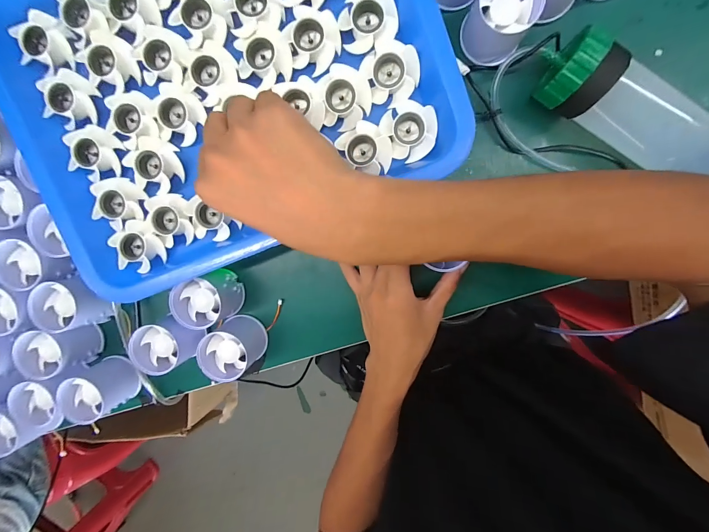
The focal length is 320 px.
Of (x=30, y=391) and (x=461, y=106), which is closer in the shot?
(x=461, y=106)

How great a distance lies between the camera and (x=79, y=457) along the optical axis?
0.815 m

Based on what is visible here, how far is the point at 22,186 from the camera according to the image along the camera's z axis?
0.305 metres

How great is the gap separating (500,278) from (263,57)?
30.8 centimetres

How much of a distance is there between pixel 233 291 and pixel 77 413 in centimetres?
22.0

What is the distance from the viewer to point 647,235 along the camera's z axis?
0.167m

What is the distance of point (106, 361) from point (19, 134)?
24.3cm

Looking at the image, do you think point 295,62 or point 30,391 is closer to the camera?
point 295,62

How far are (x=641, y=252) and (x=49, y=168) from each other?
41.1 cm

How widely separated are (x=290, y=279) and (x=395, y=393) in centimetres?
16.3

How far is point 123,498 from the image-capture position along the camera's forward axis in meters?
1.110

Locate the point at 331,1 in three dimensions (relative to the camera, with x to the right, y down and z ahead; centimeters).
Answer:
(-1.7, -20.2, 24.2)

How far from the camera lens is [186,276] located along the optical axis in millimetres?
281

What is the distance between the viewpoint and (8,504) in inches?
24.61

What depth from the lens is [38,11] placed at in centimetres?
24.8

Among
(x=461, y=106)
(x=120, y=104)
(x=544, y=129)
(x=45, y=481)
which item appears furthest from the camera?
(x=45, y=481)

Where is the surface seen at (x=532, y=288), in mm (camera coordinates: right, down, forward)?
(190, 24, 339)

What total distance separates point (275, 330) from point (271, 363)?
41 millimetres

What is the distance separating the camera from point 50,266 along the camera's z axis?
1.044ft

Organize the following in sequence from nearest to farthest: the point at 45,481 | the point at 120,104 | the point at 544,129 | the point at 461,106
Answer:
the point at 461,106 < the point at 120,104 < the point at 544,129 < the point at 45,481

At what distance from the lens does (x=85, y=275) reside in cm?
26.0

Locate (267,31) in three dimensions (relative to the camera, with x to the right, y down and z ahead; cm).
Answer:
(-6.6, -17.7, 24.0)

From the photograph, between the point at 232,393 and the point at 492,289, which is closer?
the point at 492,289
